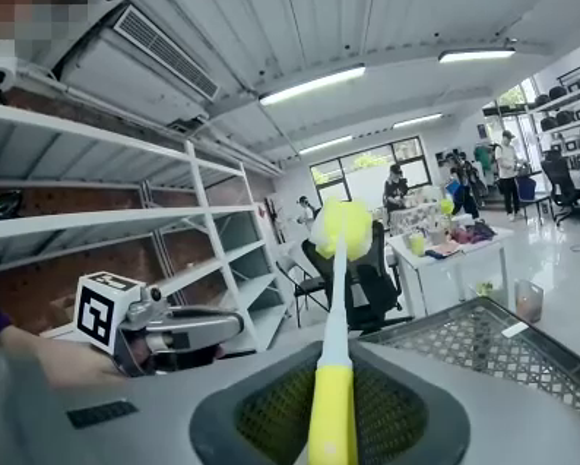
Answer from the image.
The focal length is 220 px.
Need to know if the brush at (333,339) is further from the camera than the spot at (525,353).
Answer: No
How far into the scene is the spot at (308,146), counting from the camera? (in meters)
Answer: ~4.471 m
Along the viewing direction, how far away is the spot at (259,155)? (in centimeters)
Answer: ~444.7 cm
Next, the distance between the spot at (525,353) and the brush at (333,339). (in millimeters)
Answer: ~659 mm
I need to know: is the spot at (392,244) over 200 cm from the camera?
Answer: No
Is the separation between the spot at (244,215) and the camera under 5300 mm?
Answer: Yes
